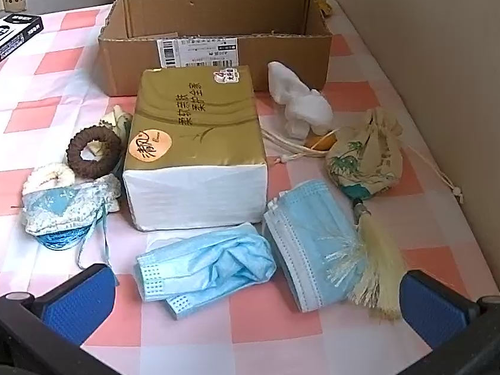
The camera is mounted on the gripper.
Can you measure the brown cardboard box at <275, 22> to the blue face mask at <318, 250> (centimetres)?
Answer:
34.4 cm
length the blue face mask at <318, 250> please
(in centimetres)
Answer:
8.2 cm
